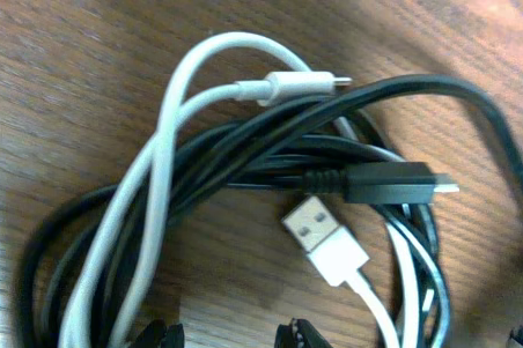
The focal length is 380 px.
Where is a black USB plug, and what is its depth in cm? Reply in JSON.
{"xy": [383, 183], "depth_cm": 8.9}
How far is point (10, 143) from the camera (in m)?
0.09
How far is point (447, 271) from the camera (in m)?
0.13
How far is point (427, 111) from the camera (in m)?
0.12
